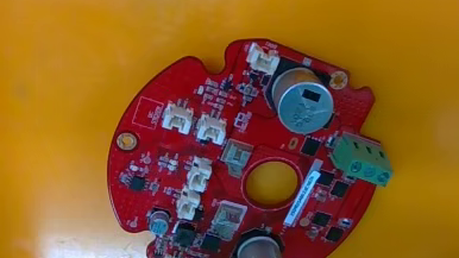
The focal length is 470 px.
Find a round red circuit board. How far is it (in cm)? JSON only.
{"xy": [250, 170], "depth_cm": 15.7}
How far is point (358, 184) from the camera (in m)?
0.166
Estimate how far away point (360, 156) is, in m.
0.148
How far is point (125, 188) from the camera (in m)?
0.154
